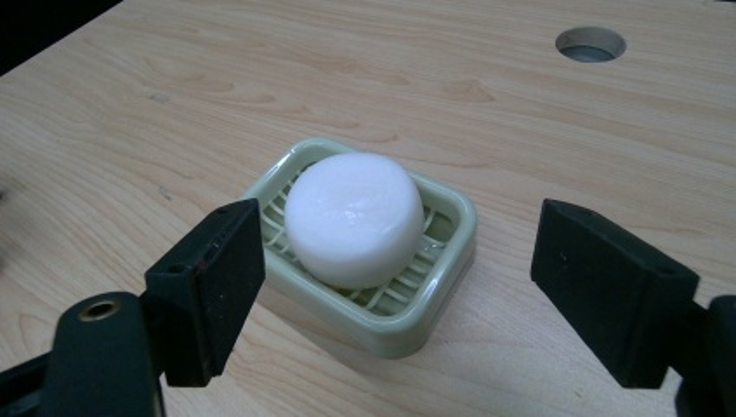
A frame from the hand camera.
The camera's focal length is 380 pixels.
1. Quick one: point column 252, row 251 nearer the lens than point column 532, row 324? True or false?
True.
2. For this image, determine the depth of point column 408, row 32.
34.6 cm.
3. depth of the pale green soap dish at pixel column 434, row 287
16.5 cm.
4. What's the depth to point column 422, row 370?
17.6 cm.
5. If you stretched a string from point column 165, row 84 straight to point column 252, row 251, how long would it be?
33.9 cm.
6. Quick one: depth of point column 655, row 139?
23.4 cm.
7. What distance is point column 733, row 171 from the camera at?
21.3 cm.
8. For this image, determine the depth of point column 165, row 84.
35.8 cm.
